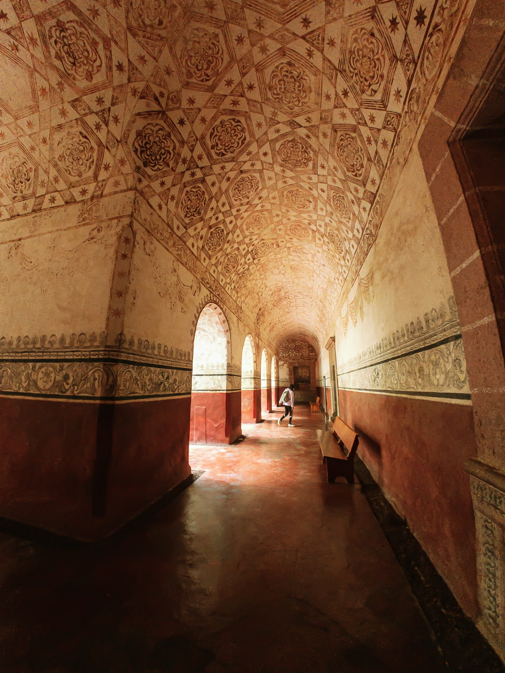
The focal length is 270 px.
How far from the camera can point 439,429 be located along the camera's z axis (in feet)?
6.17

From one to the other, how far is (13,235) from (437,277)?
15.5 ft

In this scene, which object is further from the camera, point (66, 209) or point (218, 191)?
point (218, 191)

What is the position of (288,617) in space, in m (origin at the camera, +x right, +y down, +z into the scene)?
(0.21, 1.67, 1.62)

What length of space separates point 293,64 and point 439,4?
4.41 feet

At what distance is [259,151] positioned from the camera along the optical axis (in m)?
3.66

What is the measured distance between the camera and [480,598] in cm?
139

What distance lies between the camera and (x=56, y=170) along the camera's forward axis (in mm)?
3246

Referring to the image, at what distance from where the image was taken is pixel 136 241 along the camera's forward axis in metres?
3.12

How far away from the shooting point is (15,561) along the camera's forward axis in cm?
217

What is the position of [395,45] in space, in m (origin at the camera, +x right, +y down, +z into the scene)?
(1.10, -2.25, 2.11)

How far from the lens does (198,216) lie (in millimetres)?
4188

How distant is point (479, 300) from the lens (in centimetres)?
144

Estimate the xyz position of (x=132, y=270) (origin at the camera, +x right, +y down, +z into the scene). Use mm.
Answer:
(-1332, -731, 3041)

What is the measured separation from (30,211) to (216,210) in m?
2.44

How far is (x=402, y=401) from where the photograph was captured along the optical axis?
2.60 m

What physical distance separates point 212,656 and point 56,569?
1.48 meters

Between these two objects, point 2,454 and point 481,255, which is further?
point 2,454

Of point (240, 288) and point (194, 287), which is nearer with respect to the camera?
point (194, 287)

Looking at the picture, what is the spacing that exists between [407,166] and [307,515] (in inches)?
136

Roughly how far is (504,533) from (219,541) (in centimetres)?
209

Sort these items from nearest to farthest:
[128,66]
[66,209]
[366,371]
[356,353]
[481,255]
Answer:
[481,255]
[128,66]
[66,209]
[366,371]
[356,353]

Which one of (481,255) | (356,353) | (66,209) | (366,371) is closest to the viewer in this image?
(481,255)
